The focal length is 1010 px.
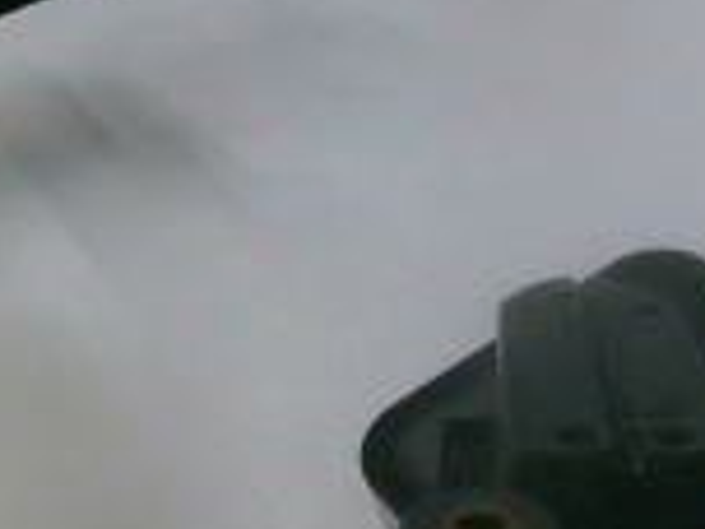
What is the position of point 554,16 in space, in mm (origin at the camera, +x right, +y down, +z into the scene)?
(70, -85, 344)

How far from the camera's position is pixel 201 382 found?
247 mm

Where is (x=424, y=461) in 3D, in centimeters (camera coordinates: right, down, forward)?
(0.9, 2.3, 11.9)

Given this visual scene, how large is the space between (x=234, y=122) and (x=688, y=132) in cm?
15.3

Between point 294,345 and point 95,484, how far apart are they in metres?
0.055

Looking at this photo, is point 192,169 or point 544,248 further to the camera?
point 192,169

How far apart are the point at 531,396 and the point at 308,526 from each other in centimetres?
12.7

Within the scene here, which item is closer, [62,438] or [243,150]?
[62,438]

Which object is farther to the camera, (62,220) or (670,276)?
(62,220)

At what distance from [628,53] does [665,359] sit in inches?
9.64

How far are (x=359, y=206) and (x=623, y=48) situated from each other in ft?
0.337

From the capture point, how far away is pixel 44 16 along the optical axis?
47.7 cm

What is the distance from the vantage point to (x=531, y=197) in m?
0.267

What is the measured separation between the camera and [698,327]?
0.131m

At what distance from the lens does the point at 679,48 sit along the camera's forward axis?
0.305 m

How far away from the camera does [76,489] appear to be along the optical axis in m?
0.231

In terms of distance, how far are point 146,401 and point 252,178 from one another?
0.301 ft

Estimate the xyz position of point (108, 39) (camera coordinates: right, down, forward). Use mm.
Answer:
(-98, -93, 437)

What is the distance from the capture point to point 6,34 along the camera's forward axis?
1.544 ft

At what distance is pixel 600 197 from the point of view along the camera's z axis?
258 mm

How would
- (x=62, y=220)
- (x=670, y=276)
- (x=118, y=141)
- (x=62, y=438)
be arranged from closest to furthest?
1. (x=670, y=276)
2. (x=62, y=438)
3. (x=62, y=220)
4. (x=118, y=141)

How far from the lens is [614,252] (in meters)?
0.240

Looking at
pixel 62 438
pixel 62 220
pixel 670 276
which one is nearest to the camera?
pixel 670 276
